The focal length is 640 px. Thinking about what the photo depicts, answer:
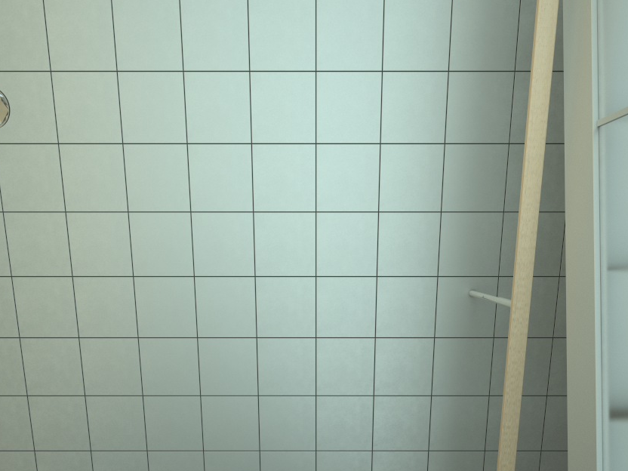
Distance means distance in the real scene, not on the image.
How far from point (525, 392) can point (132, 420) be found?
2.21m

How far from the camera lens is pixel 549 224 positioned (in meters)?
3.51

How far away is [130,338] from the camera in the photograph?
138 inches

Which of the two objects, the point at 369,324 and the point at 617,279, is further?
the point at 369,324

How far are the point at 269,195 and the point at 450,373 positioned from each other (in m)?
1.35

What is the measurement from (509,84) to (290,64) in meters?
1.07

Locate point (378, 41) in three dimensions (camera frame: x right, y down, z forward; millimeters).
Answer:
(311, -884, 3528)

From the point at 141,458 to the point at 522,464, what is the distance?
7.21ft

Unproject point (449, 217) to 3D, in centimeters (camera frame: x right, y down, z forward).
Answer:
(70, -9, 351)

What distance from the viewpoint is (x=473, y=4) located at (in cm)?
353

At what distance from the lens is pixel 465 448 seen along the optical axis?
3479 millimetres

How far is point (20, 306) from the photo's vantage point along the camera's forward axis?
11.5 ft

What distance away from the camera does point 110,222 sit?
11.5 ft

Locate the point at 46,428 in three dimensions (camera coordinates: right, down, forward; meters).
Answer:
(-1.52, 1.05, 3.49)

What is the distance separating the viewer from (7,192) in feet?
11.5

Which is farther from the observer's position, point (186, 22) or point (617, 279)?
point (186, 22)

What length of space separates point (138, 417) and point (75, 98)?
5.34 feet

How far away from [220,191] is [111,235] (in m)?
0.62

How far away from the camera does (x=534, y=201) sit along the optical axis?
2.65 m

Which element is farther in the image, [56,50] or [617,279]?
[56,50]

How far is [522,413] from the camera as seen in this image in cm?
348
